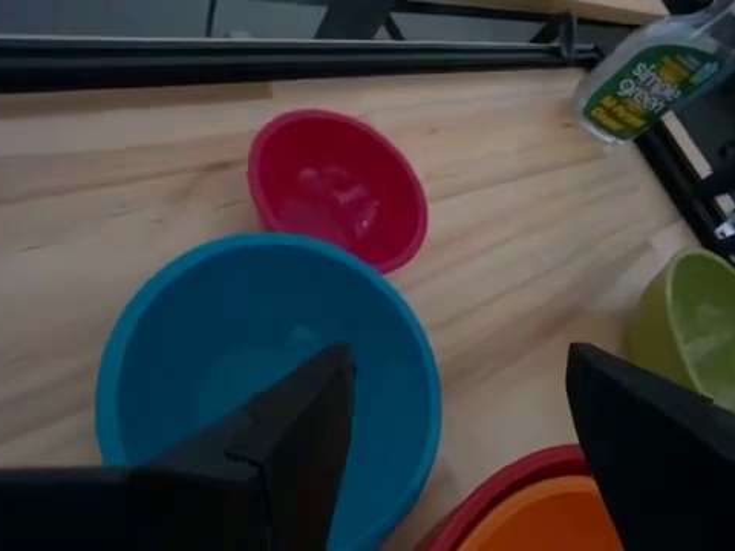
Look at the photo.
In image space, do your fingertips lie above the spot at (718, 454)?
Yes
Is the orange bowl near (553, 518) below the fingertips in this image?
Yes
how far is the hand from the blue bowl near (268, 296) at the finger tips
18cm
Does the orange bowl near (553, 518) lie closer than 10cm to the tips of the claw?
No
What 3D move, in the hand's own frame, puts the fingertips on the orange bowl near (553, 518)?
5cm right / 14cm down / 9cm forward
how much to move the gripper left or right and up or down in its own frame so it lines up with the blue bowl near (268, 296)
9cm left / 4cm down
